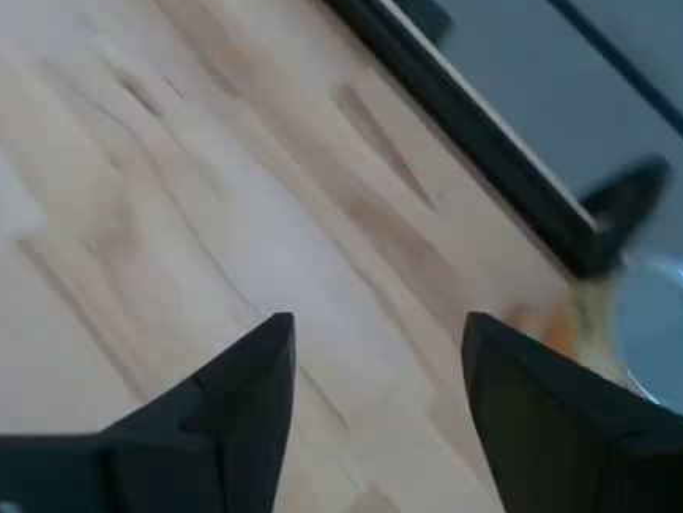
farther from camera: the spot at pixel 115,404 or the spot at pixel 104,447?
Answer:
The spot at pixel 115,404.
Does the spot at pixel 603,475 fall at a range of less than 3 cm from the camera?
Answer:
No.
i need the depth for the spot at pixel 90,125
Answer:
29.5 cm.
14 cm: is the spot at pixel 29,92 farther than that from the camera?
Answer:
Yes.
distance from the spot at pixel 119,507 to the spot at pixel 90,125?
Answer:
30.5 cm.
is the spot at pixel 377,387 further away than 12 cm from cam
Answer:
Yes.
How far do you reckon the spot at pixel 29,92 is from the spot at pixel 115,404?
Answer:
18.8 cm.
